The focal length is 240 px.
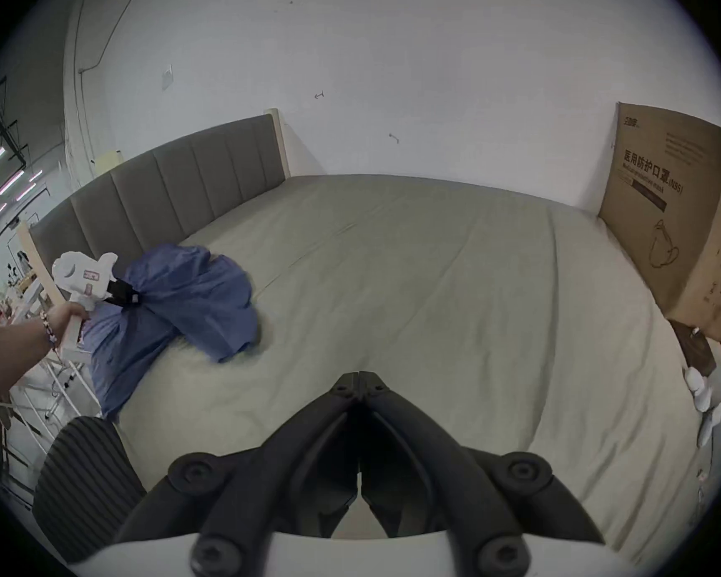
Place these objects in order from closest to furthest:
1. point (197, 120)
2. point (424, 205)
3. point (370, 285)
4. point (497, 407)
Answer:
point (497, 407) < point (370, 285) < point (424, 205) < point (197, 120)

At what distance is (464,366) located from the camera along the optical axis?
27.3 cm

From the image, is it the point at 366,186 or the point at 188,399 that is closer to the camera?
the point at 188,399

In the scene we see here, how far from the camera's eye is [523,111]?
0.551 metres

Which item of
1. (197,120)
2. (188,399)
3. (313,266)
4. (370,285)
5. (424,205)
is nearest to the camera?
(188,399)

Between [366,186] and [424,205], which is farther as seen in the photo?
[366,186]

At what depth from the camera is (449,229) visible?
1.761ft

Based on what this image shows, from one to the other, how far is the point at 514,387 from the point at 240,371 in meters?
0.363

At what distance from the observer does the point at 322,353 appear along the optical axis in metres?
0.310

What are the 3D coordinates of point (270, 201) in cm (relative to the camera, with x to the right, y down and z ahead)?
(-35.1, -33.4, 83.3)

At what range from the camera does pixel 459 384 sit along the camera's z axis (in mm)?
257

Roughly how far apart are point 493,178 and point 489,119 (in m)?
0.233

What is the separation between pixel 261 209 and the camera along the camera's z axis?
0.778 m

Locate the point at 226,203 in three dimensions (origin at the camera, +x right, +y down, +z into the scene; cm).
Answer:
(-54.7, -34.3, 82.6)

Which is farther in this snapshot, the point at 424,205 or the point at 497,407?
the point at 424,205

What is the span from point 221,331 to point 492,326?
0.420 metres

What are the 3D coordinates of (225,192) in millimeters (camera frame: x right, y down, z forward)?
(-547, -385, 803)

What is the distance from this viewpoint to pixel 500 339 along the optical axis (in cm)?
29.4

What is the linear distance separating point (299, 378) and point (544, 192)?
3.391 feet

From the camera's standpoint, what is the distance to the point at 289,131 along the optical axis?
972mm

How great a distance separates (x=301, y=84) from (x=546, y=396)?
4.271ft

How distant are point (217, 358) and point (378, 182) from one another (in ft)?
2.674

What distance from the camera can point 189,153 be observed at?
23.82 inches
